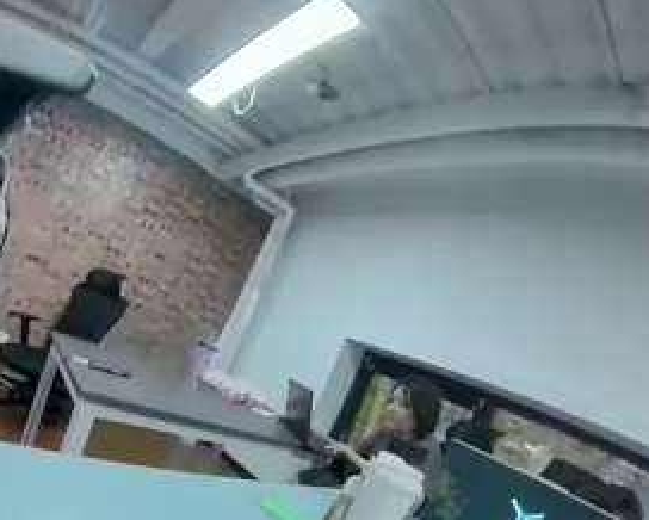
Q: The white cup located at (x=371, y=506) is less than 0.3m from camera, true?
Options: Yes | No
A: No
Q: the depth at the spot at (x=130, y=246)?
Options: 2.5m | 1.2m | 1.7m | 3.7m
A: 2.5m
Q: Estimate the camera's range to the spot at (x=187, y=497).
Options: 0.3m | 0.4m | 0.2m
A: 0.4m
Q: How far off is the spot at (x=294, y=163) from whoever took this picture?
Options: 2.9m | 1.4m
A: 2.9m
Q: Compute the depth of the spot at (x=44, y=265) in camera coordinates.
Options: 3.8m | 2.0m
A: 2.0m
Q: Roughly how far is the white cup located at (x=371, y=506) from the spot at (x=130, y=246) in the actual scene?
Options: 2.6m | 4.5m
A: 2.6m
